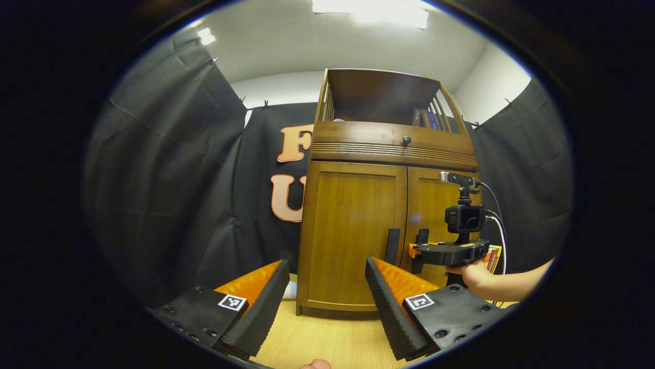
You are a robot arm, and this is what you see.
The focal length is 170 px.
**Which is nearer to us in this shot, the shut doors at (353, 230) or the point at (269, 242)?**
The shut doors at (353, 230)

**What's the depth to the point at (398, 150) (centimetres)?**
43.1 centimetres

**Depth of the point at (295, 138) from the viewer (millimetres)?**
1036 millimetres

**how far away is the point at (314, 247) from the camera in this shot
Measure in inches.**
16.5 inches

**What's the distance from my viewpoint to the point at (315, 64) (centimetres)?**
176.6 centimetres

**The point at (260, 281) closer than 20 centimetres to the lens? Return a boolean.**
True

